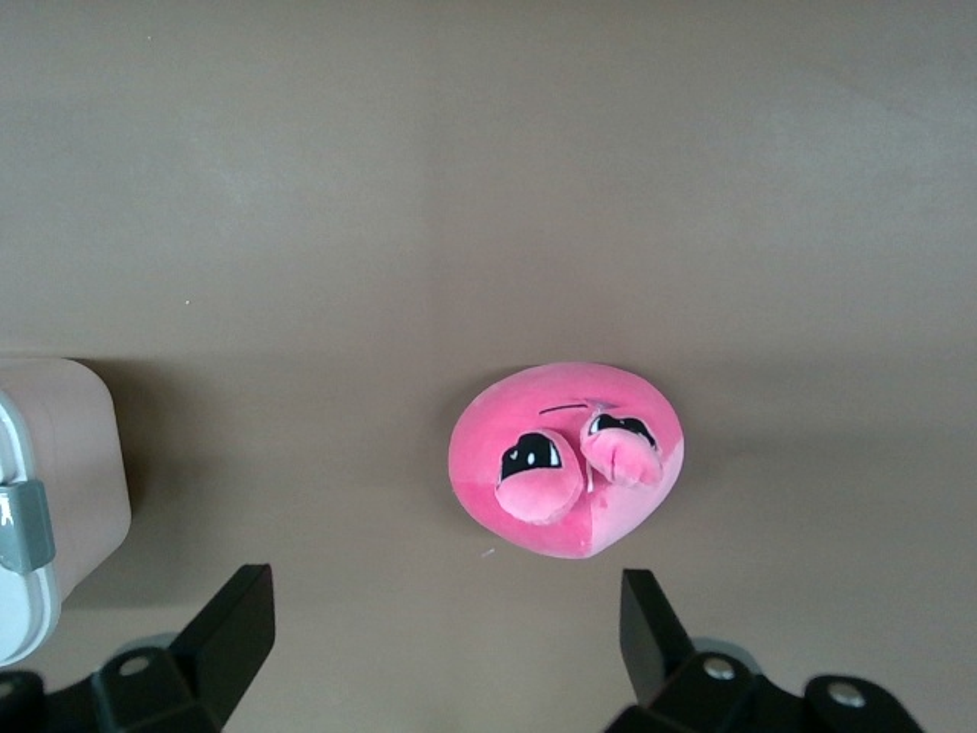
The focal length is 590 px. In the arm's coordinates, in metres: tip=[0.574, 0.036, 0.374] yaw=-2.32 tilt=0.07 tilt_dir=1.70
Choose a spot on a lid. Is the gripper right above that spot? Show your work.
Lid: at (28, 581)
Spot straight below the gripper: (495, 363)
Offset right in the image ~ -0.340 m
Offset up in the image ~ -0.134 m
Image right, in the arm's axes = (cos(yaw), sin(yaw)) = (cos(-2.32), sin(-2.32)) = (-0.681, -0.732)
Image up, in the arm's axes = (-sin(yaw), cos(yaw)) = (0.732, -0.681)
Move = offset right * image right + offset up * image up = -0.340 * (-0.681, -0.732) + (-0.134) * (0.732, -0.681) = (0.133, 0.340) m
Goal = tip + move = (0.574, 0.036) + (0.133, 0.340) = (0.707, 0.376) m
Length of the move = sqrt(0.133**2 + 0.340**2) = 0.365 m
Lined up (within 0.02 m)? 0.365 >= 0.02, so no
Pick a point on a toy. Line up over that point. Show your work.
Toy: at (565, 454)
Spot straight below the gripper: (495, 363)
Offset right in the image ~ 0.049 m
Offset up in the image ~ -0.031 m
Image right, in the arm's axes = (cos(yaw), sin(yaw)) = (cos(-2.32), sin(-2.32)) = (-0.681, -0.732)
Image up, in the arm's axes = (-sin(yaw), cos(yaw)) = (0.732, -0.681)
Move = offset right * image right + offset up * image up = 0.049 * (-0.681, -0.732) + (-0.031) * (0.732, -0.681) = (-0.056, -0.015) m
Goal = tip + move = (0.574, 0.036) + (-0.056, -0.015) = (0.518, 0.021) m
Length of the move = sqrt((-0.056)**2 + (-0.015)**2) = 0.058 m
Lined up already (within 0.02 m)? 0.058 >= 0.02, so no
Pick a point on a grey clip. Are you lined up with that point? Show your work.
Grey clip: at (25, 519)
Spot straight below the gripper: (495, 363)
Offset right in the image ~ -0.329 m
Offset up in the image ~ -0.085 m
Image right, in the arm's axes = (cos(yaw), sin(yaw)) = (cos(-2.32), sin(-2.32)) = (-0.681, -0.732)
Image up, in the arm's axes = (-sin(yaw), cos(yaw)) = (0.732, -0.681)
Move = offset right * image right + offset up * image up = -0.329 * (-0.681, -0.732) + (-0.085) * (0.732, -0.681) = (0.162, 0.299) m
Goal = tip + move = (0.574, 0.036) + (0.162, 0.299) = (0.736, 0.335) m
Length of the move = sqrt(0.162**2 + 0.299**2) = 0.340 m
Lined up (within 0.02 m)? 0.340 >= 0.02, so no
